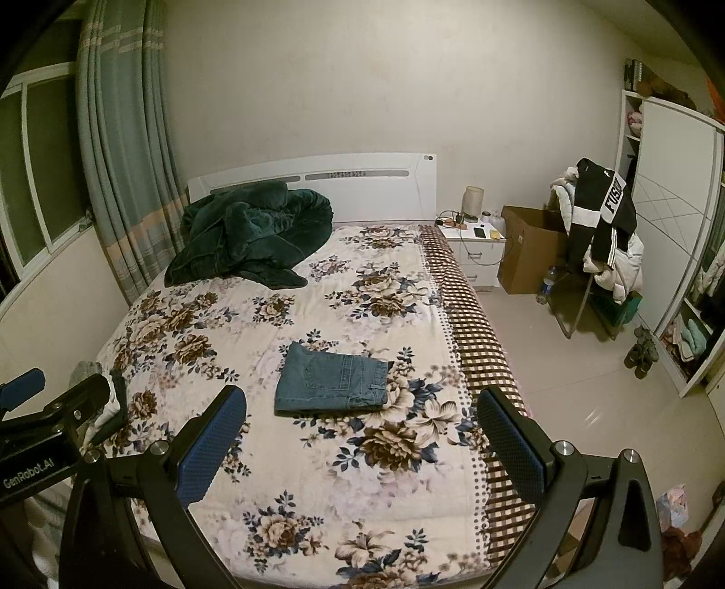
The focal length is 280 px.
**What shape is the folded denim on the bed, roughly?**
Roughly rectangular

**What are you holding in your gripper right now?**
Nothing

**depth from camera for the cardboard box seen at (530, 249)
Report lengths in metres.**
About 1.90 m.

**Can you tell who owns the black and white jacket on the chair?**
No, I can't tell

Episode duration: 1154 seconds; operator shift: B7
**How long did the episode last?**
The episode lasted 1154 seconds.

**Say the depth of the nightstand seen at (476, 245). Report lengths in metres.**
About 1.95 m.

